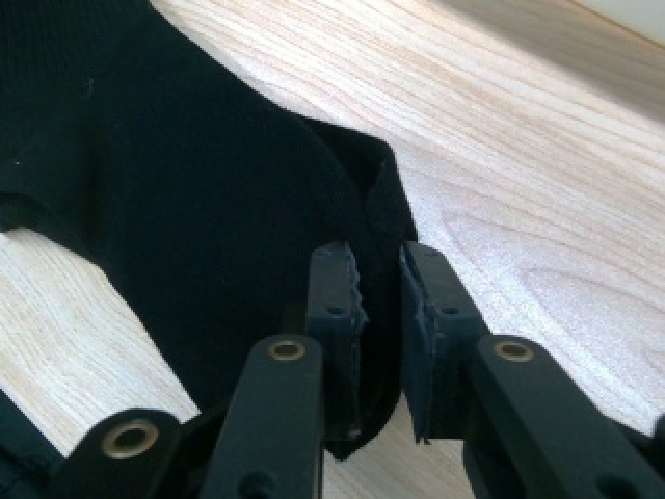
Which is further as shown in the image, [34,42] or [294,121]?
[34,42]

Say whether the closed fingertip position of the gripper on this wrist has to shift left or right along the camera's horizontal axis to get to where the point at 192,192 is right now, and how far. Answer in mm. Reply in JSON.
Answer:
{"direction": "left", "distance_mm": 57}

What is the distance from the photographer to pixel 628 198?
5.38 inches

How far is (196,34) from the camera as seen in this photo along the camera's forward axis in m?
0.17

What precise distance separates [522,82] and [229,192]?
0.10 metres

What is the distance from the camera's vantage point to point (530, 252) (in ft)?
0.45

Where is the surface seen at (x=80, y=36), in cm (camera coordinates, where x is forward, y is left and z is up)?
(17.3, 9.7, 8.2)

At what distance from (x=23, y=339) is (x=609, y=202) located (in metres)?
0.20

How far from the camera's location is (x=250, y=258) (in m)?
0.14

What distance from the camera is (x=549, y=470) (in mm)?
48

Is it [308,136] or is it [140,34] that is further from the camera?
[140,34]

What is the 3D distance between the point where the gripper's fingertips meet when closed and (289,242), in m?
0.04

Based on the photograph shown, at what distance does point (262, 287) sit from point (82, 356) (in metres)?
0.07

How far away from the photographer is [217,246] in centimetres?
14.6

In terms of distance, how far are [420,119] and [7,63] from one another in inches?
6.35

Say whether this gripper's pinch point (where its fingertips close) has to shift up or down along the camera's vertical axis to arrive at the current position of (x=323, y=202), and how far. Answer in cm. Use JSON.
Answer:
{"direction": "up", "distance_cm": 2.0}

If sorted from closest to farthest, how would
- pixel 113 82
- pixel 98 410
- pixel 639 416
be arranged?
pixel 639 416 < pixel 98 410 < pixel 113 82

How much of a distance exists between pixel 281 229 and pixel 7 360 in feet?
0.35

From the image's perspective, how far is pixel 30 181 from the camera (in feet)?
0.52

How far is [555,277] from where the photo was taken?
135 millimetres

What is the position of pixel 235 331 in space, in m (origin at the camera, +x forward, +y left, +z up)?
(0.134, 0.029, -0.024)

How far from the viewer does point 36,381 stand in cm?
15.2

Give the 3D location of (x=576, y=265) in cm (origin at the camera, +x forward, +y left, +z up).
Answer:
(13.5, -7.3, -0.5)

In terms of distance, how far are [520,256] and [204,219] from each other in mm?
101

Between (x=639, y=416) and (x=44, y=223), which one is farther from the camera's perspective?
(x=44, y=223)

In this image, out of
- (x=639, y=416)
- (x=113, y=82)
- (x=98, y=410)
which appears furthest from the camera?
(x=113, y=82)

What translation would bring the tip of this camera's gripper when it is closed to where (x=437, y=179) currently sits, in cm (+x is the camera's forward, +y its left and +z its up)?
(3.5, -2.5, 2.9)
